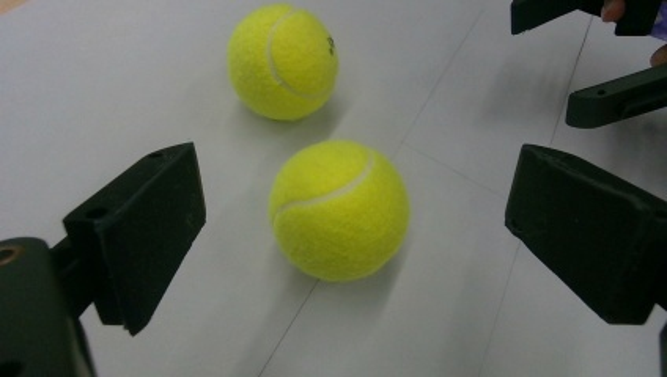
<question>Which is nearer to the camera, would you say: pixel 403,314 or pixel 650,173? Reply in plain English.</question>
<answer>Pixel 403,314, it seems.</answer>
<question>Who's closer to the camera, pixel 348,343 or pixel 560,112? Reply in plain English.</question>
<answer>Pixel 348,343, I think.</answer>
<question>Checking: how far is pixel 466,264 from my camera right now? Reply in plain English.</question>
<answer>0.195 m or so.</answer>
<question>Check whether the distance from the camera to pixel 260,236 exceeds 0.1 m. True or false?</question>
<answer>True</answer>
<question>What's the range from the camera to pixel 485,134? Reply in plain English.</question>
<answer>Maybe 0.246 m.</answer>
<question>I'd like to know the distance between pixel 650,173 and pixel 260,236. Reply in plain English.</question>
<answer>Best guess: 0.276 m.</answer>
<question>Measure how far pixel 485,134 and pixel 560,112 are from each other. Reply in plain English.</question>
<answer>About 0.073 m.</answer>
